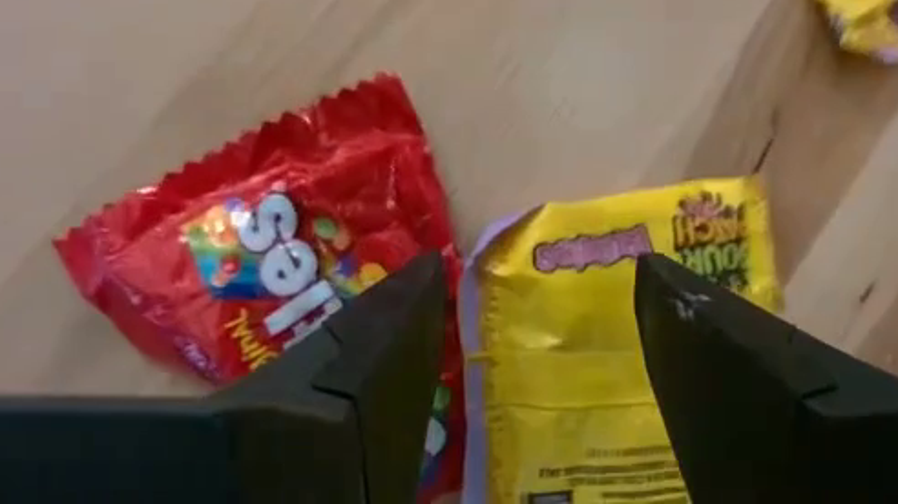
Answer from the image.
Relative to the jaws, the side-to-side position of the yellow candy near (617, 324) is 0.013 m right.
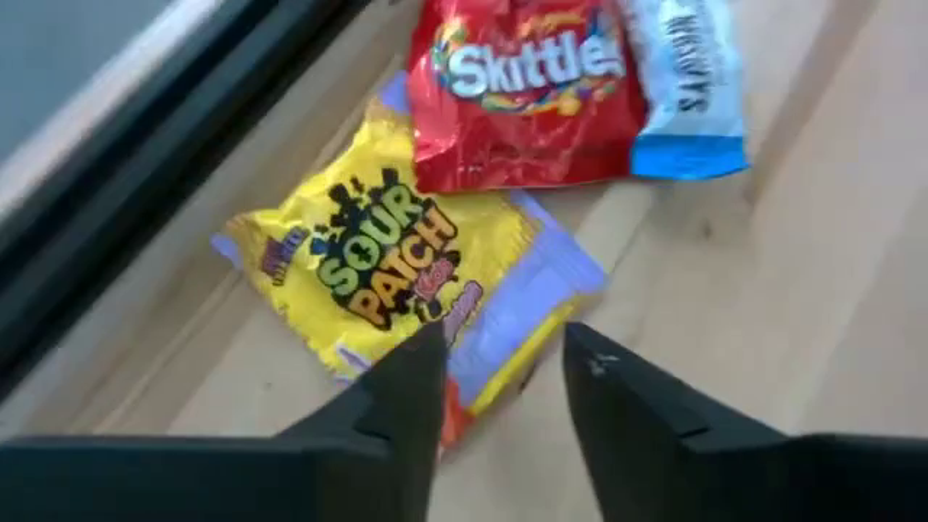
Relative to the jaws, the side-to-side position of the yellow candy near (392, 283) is 0.031 m left.
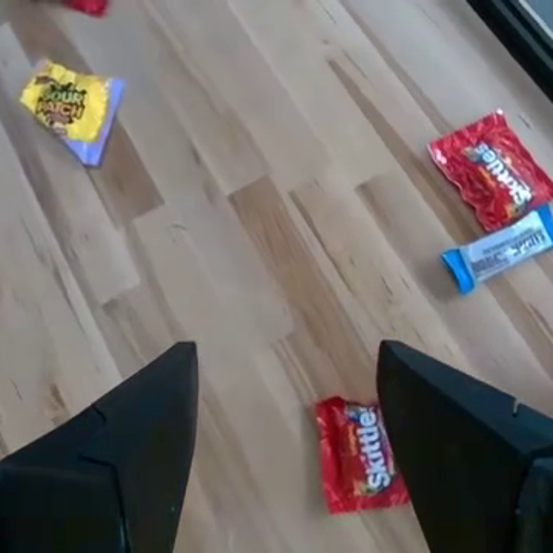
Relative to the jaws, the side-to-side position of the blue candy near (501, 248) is 0.173 m right.
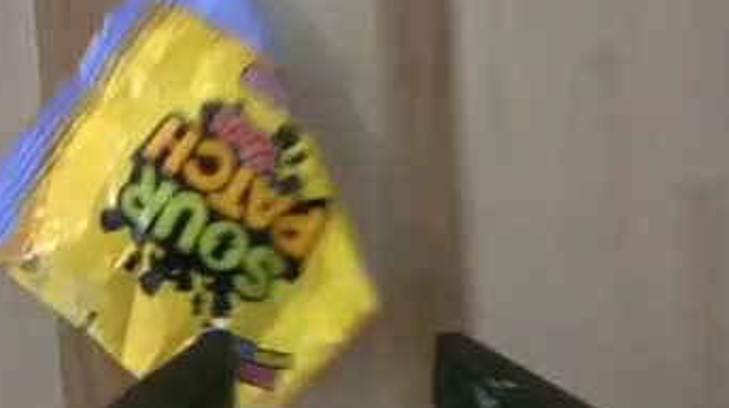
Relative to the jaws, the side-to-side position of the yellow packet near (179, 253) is 0.029 m left.
